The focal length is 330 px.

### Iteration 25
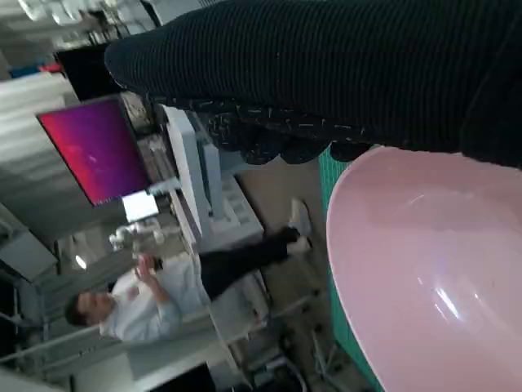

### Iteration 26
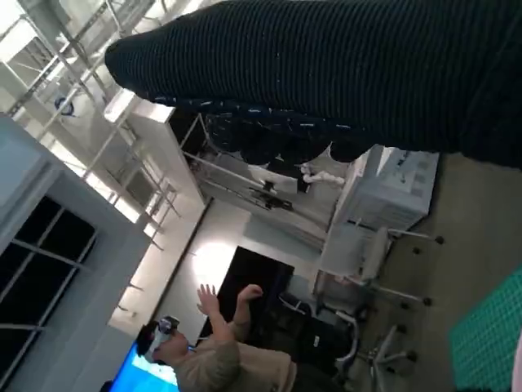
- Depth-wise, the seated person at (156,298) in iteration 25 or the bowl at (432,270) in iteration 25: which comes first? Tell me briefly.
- The bowl, it seems.
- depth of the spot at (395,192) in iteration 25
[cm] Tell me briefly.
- 19.8 cm or so.
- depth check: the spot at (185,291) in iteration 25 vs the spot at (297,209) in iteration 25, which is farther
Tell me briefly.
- The spot at (297,209) in iteration 25 is the more distant one.
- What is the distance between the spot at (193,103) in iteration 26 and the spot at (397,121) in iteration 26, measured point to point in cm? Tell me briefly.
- Close to 5.1 cm.
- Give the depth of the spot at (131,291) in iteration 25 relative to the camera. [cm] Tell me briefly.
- Approximately 183.1 cm.
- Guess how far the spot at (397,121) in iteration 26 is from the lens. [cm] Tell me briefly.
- Approximately 6.8 cm.
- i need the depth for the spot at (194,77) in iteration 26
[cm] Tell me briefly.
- I'd say 8.2 cm.
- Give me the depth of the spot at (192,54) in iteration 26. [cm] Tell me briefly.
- 8.1 cm, roughly.
